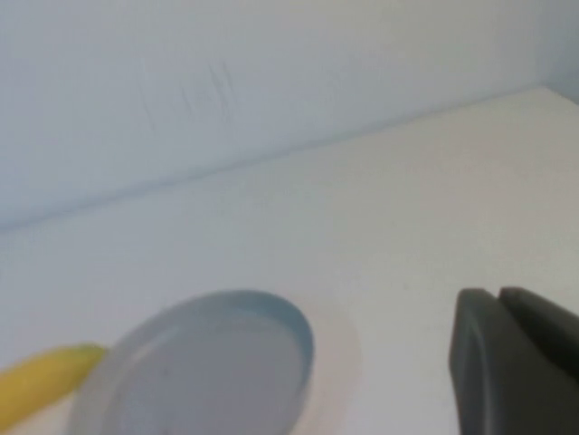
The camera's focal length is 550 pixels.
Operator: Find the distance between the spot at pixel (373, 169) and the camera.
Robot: 64 cm
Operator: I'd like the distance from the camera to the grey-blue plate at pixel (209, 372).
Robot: 40 cm
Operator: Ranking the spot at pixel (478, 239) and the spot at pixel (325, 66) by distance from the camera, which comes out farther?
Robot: The spot at pixel (325, 66)
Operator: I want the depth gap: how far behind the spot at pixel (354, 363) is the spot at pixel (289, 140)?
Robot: 33 cm
